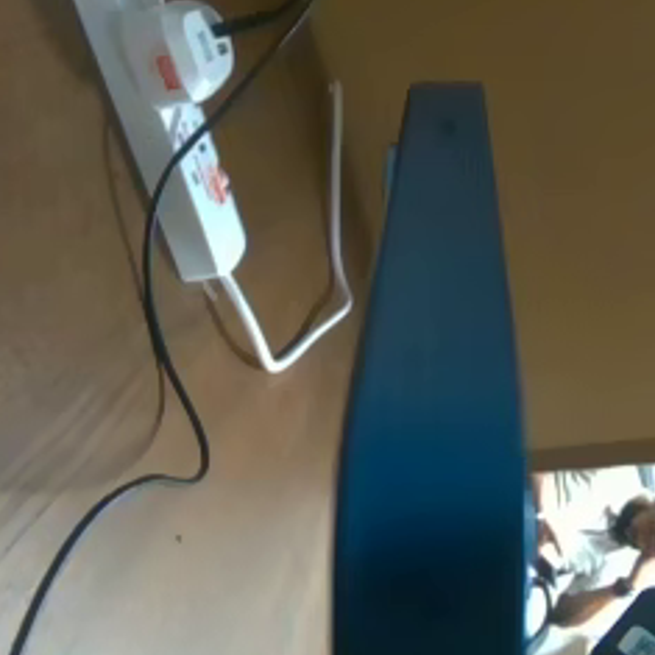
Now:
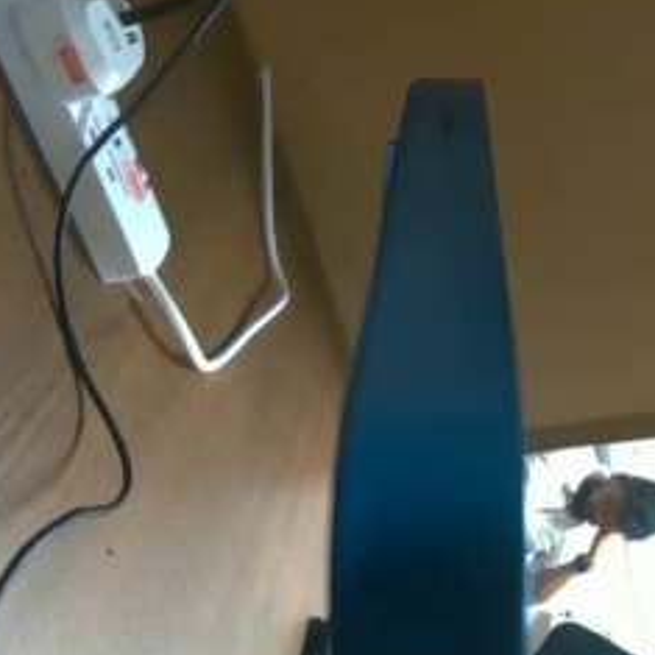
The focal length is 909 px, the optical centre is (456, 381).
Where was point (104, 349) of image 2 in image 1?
[181, 344]
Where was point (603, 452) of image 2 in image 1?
[647, 476]
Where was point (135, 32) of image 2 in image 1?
[225, 43]
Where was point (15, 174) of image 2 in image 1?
[109, 174]
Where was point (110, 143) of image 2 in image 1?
[195, 148]
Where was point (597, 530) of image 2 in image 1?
[639, 555]
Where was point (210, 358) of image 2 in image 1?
[277, 358]
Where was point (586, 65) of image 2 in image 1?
[651, 88]
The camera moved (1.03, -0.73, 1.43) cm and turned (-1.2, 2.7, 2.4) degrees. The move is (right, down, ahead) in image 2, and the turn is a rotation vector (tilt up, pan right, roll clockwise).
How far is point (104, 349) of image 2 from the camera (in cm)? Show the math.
Match in image 1: (181, 344)
Lens distortion: small
With the camera's turn undone = (181, 344) rotated by (1.2, -2.7, -2.4) degrees = (132, 337)
Parallax in x = 132 − 104 = 28 px
Pixels from centre = 132 − 456 = -324 px
Depth = (focal length × move right − pixels from centre × move ahead) ÷ parallax = (909 × 1.03 − (-324) × 1.43) ÷ 28 = (936.27 − (-463.32)) ÷ 28 = 1399.59 ÷ 28 = 50.0 cm
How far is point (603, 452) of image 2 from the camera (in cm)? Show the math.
Match in image 1: (647, 476)
Lens distortion: small
With the camera's turn undone = (647, 476) rotated by (1.2, -2.7, -2.4) degrees = (606, 449)
Parallax in x = 606 − 603 = 3 px, too small to triangulate
Depth ≈ 267.9 cm
